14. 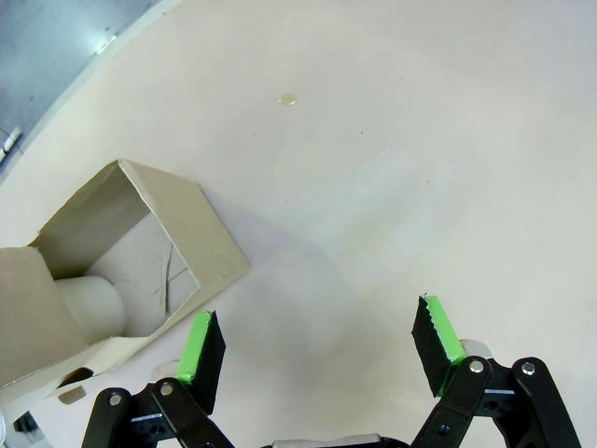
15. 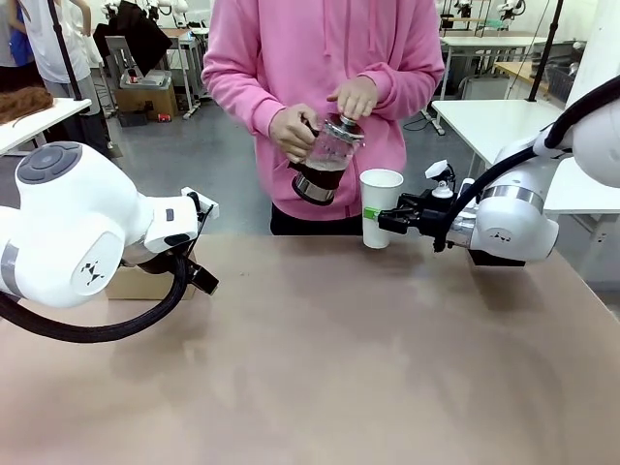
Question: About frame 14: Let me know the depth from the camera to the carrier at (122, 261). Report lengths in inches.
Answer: 10.4

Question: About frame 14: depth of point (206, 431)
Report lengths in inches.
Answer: 2.9

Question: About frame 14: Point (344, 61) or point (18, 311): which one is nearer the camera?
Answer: point (18, 311)

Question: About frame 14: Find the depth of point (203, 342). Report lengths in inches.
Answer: 4.5

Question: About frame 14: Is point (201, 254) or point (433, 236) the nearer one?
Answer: point (201, 254)

